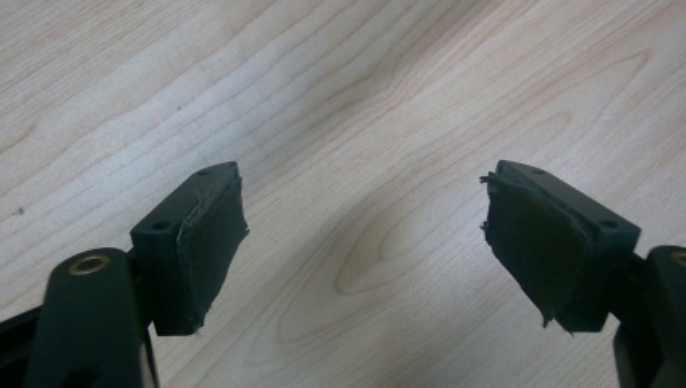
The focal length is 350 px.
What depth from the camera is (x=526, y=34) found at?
0.513ft

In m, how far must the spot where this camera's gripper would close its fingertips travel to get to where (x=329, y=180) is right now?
0.039

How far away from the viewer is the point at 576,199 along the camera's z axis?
0.077m

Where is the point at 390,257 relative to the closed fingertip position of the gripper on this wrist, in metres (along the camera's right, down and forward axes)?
(0.015, 0.031, 0.035)

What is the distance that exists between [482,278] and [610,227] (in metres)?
0.080

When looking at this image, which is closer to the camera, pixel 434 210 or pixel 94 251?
pixel 94 251

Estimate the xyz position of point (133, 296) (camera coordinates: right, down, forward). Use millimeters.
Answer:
(-37, 18, 62)

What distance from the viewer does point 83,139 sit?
0.143 m

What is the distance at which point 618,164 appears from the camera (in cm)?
15.2

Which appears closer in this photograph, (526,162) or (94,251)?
(94,251)

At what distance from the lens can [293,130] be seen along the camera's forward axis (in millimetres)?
147

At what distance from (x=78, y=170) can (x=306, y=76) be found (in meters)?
0.101

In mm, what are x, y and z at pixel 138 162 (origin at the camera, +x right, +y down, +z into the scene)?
(-84, -13, 143)

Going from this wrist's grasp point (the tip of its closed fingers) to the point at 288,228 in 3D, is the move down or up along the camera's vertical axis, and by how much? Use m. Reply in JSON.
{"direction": "down", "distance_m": 0.019}

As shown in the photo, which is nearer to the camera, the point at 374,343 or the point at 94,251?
the point at 94,251

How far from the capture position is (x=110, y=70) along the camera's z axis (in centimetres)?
14.6

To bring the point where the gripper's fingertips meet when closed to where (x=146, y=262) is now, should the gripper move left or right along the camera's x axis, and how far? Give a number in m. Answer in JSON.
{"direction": "left", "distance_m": 0.045}

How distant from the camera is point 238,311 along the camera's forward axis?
0.453 ft

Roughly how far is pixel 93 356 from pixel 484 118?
15.1 centimetres

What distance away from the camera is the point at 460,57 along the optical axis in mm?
154

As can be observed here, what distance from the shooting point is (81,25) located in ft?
0.485

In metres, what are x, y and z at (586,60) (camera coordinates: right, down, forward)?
(0.109, -0.060, 0.156)

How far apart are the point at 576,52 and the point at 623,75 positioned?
23 mm

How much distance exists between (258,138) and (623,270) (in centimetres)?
12.5

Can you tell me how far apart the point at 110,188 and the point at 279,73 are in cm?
8.3
